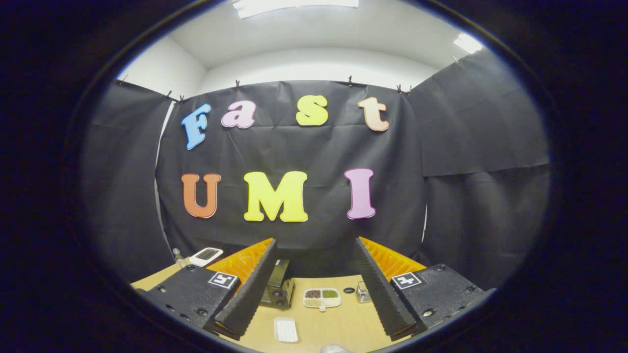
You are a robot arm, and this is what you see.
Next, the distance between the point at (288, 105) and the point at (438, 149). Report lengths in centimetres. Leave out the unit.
96.7
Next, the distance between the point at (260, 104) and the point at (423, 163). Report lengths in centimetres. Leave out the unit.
113.6
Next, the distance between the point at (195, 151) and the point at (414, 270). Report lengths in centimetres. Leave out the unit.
115.8
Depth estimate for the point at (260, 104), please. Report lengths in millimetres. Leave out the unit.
865
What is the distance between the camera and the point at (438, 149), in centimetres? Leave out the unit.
71.0
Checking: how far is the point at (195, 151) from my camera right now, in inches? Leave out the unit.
30.9
